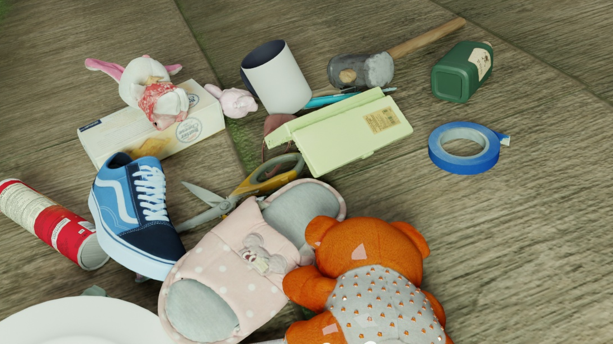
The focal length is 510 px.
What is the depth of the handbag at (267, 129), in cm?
75.2
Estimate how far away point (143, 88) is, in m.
0.733
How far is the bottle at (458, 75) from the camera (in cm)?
80.1
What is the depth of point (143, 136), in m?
0.783
